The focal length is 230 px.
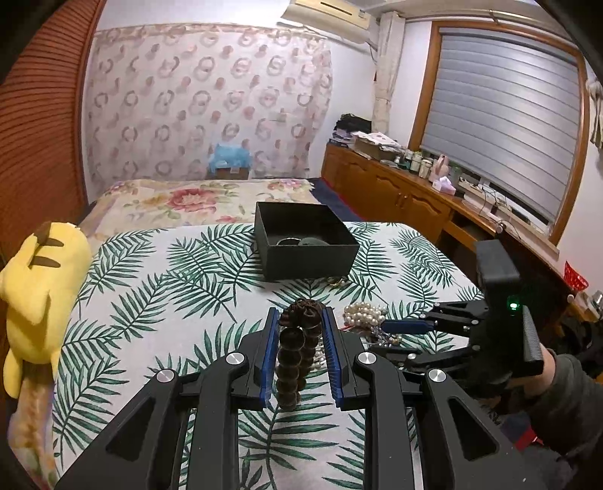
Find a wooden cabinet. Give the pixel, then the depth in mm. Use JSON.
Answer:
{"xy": [396, 192], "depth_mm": 1556}

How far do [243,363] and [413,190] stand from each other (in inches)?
64.43

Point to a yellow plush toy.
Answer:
[36,298]

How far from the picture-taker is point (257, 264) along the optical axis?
331 mm

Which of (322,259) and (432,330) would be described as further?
(322,259)

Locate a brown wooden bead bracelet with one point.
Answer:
(296,354)

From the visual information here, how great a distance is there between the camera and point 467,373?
5.09 inches

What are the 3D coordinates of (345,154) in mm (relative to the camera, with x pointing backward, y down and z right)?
(-2014, -962, 421)

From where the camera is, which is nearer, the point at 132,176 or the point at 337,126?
the point at 132,176

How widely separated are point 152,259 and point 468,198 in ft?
6.17

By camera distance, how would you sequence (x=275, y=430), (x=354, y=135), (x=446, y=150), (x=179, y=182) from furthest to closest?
(x=354, y=135)
(x=446, y=150)
(x=179, y=182)
(x=275, y=430)

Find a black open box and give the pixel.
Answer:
(303, 241)

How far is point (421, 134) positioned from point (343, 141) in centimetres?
77.4

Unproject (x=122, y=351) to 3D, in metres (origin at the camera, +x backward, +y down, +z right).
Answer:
(-0.171, 0.098, -0.184)

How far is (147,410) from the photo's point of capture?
0.05m

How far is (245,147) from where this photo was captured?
1.96 metres

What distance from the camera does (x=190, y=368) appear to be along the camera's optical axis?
0.603ft

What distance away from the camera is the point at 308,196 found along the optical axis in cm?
139.5

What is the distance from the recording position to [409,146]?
1.80 metres

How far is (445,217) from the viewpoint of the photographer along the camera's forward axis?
4.020 feet

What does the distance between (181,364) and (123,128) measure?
216.6cm
